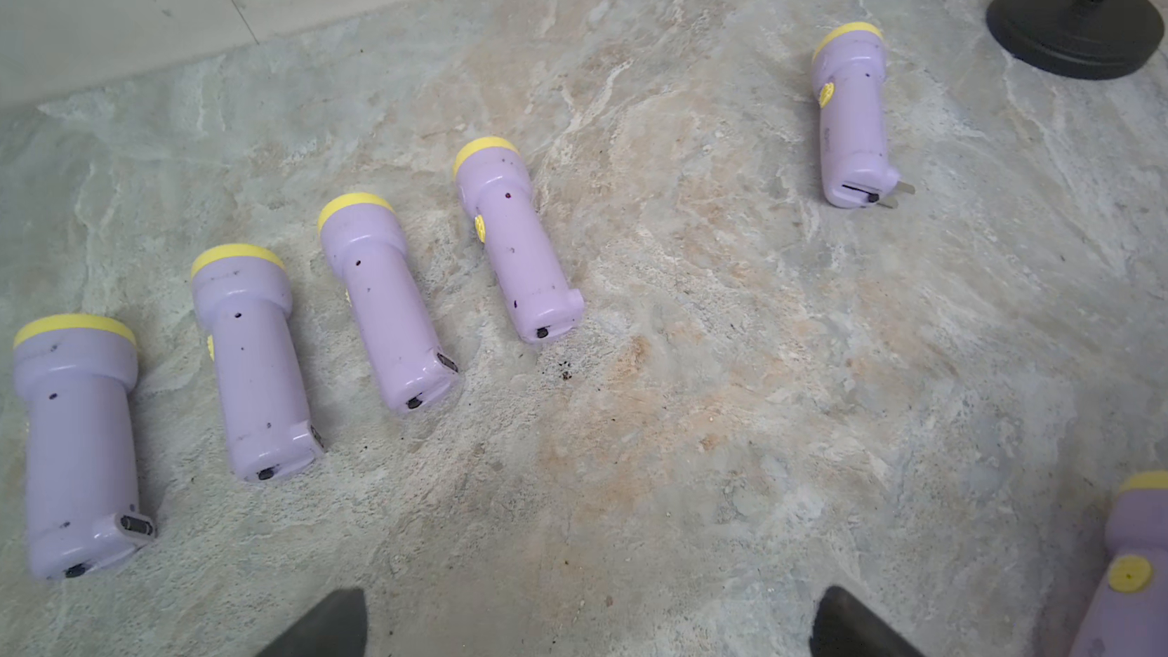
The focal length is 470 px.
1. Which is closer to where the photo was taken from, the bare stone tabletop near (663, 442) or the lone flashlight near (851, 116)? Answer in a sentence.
The bare stone tabletop is nearer.
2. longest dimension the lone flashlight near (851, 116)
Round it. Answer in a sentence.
That's around 12 centimetres.
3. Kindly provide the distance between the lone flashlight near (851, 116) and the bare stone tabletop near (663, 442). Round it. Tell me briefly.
About 23 centimetres.
